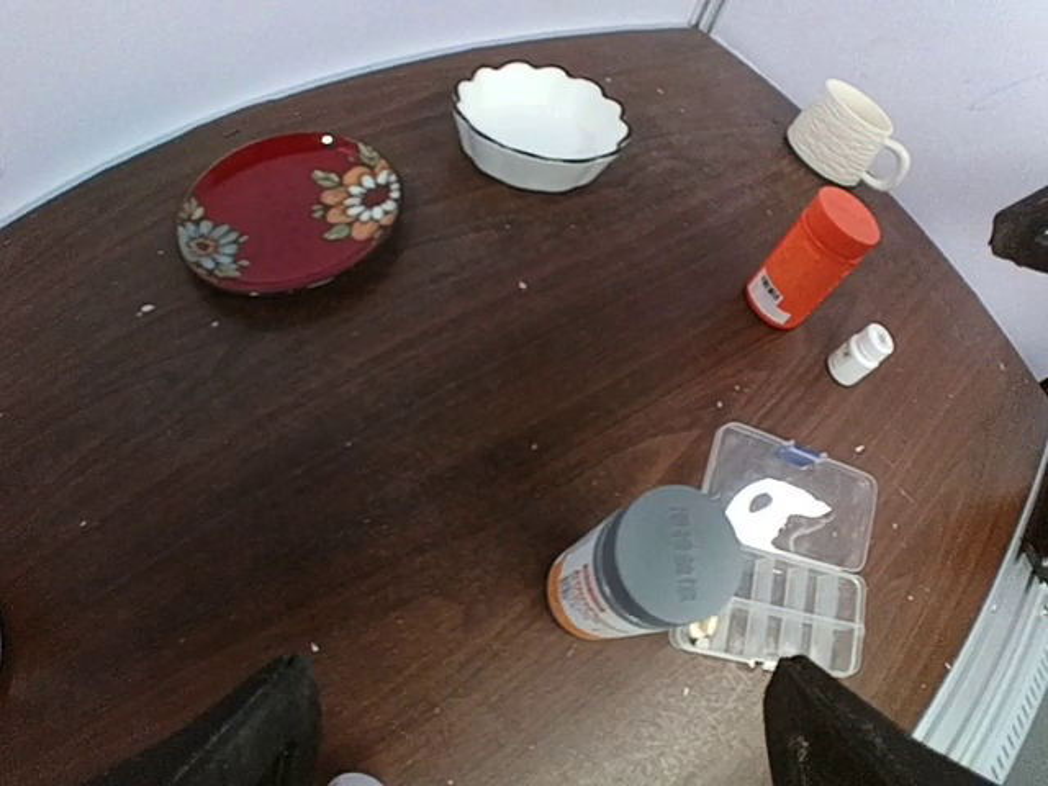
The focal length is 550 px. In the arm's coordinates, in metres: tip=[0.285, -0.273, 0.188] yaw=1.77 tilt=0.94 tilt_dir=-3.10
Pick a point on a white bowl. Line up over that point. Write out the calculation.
White bowl: pixel (541, 130)
Going straight down, the gripper lands at: (468, 687)
Offset right in the image ≈ 0.026 m
Offset up in the image ≈ 0.408 m
Image right, in the arm's axes = (cos(yaw), sin(yaw)) = (cos(1.77), sin(1.77)) = (-0.198, 0.980)
Image up, in the arm's axes = (-sin(yaw), cos(yaw)) = (-0.980, -0.198)
Move = offset right · image right + offset up · image up = 0.026 · (-0.198, 0.980) + 0.408 · (-0.980, -0.198) = (-0.405, -0.055) m
Target = tip + move = (0.285, -0.273) + (-0.405, -0.055) = (-0.120, -0.328) m
Distance to move = √((-0.405)² + (-0.055)²) = 0.409 m
Lined up to begin with (within 0.02 m)? 0.409 ≥ 0.02, so no
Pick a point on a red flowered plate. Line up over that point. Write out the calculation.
Red flowered plate: pixel (292, 208)
Going straight down, the gripper lands at: (468, 687)
Offset right in the image ≈ -0.147 m
Offset up in the image ≈ 0.284 m
Image right, in the arm's axes = (cos(yaw), sin(yaw)) = (cos(1.77), sin(1.77)) = (-0.198, 0.980)
Image up, in the arm's axes = (-sin(yaw), cos(yaw)) = (-0.980, -0.198)
Move = offset right · image right + offset up · image up = -0.147 · (-0.198, 0.980) + 0.284 · (-0.980, -0.198) = (-0.249, -0.200) m
Target = tip + move = (0.285, -0.273) + (-0.249, -0.200) = (0.036, -0.473) m
Distance to move = √((-0.249)² + (-0.200)²) = 0.319 m
Lined up to begin with (within 0.02 m)? 0.319 ≥ 0.02, so no
